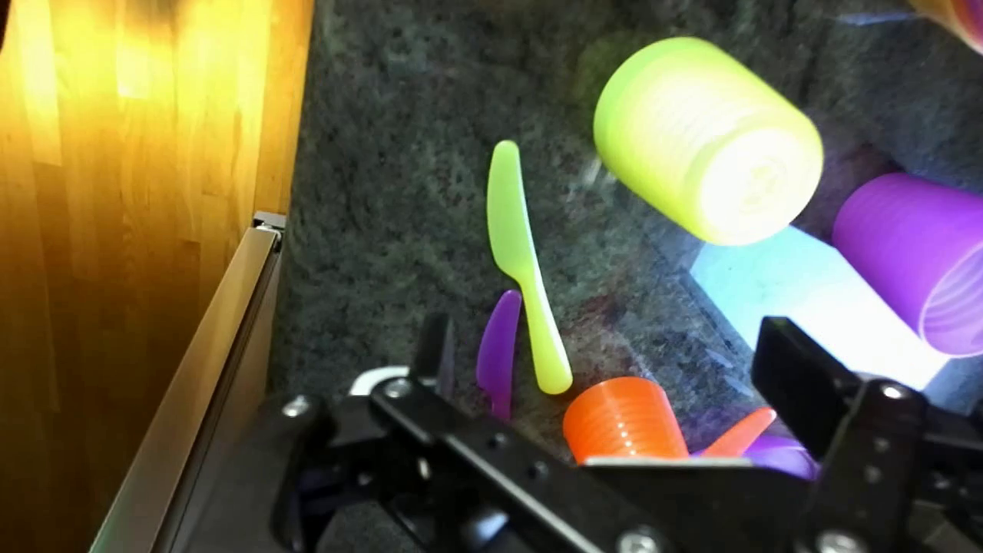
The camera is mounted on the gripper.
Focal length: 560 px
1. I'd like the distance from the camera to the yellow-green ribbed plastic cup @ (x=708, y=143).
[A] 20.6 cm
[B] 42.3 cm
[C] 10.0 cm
[A]
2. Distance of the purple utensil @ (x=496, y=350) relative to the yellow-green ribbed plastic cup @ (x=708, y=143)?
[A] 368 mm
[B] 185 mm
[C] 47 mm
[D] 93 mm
[B]
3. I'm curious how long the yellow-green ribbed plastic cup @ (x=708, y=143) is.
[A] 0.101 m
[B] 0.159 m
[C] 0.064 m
[A]
